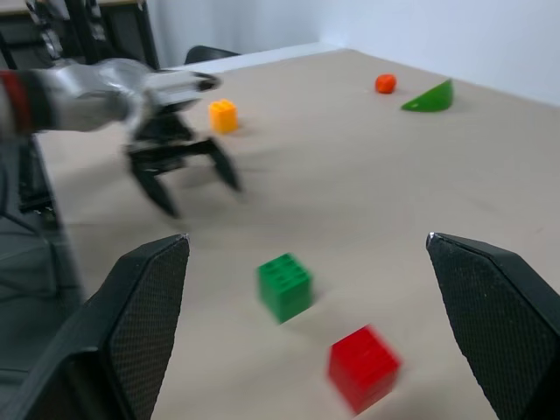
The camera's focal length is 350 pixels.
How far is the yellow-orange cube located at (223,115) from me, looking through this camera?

503 millimeters.

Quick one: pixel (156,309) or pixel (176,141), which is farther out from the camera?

Pixel (176,141).

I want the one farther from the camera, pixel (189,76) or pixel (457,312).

Pixel (189,76).

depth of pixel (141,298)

67 millimeters.

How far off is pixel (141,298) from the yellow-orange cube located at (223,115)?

465 millimeters.

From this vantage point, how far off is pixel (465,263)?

83 millimeters.

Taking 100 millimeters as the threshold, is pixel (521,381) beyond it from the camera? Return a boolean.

False

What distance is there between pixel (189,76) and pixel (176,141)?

73 millimeters.

